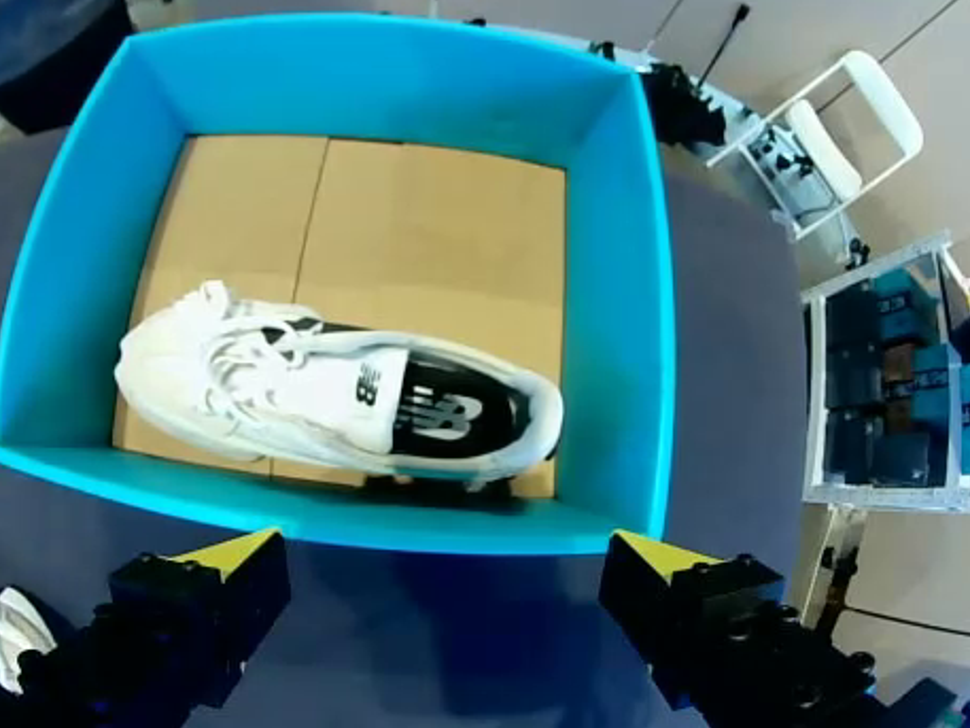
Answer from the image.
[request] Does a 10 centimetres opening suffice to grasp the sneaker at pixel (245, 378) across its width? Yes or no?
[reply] yes
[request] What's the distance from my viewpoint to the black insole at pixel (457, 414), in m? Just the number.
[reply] 0.275
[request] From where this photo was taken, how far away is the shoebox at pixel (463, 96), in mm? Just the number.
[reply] 286
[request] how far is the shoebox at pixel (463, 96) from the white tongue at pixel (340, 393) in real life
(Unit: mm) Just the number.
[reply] 236
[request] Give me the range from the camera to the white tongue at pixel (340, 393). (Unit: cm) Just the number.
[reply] 21.7
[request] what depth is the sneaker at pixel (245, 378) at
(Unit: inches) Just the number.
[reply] 8.9
